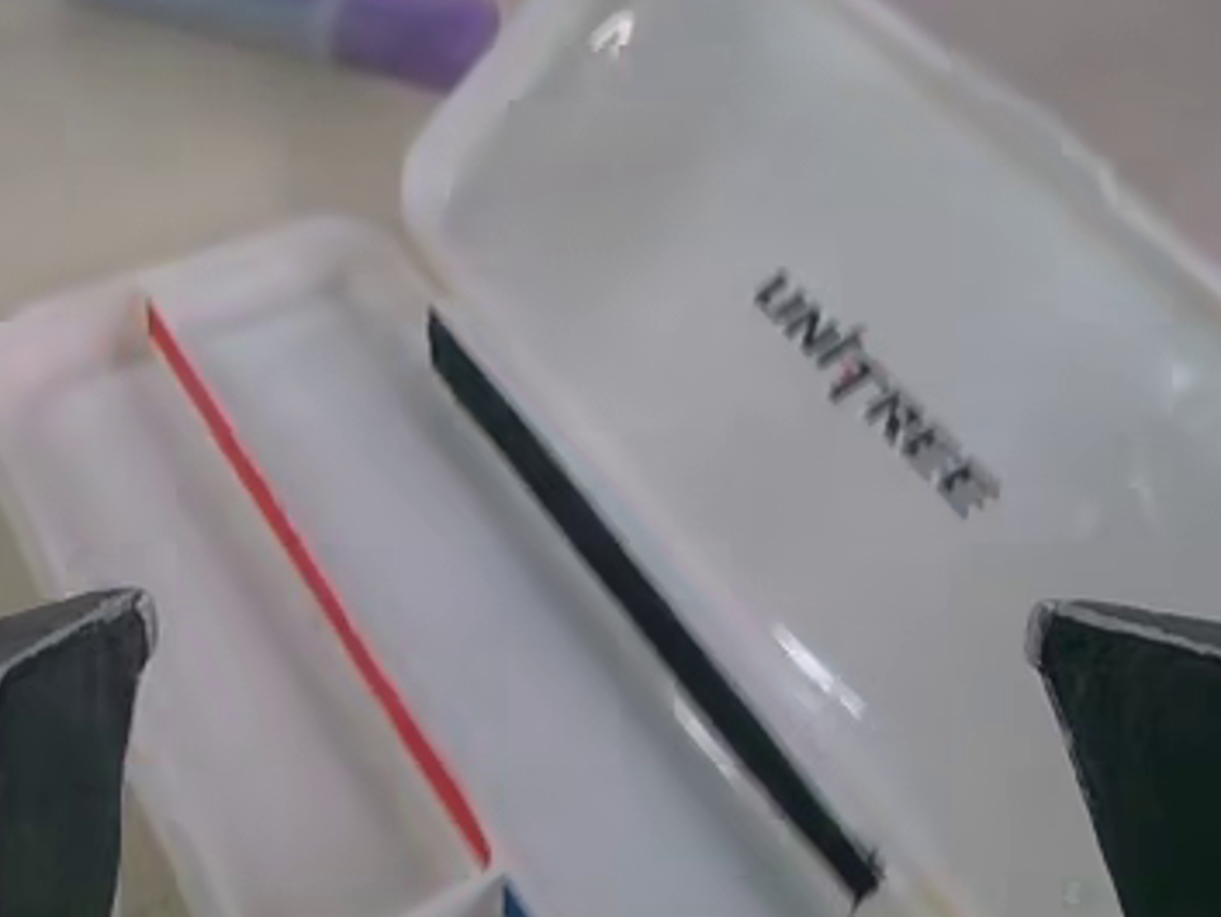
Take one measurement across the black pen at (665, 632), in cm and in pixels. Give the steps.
True span ≈ 12.7 cm
Edge pixels: (429, 335), (870, 890)
Span in the image = √((870 − 429)² + (890 − 335)²) = 709 px
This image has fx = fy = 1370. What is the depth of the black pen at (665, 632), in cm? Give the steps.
Distance = focal length × true span ÷ span in the image = 1370 × 12.7 ÷ 709 = 24.5 cm
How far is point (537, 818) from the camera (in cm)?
21.3
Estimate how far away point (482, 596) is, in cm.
23.6
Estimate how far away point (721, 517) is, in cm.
23.2
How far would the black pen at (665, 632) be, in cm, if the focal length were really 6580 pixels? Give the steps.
Distance = focal length × true span ÷ span in the image = 6580 × 12.7 ÷ 709 = 117.9 cm
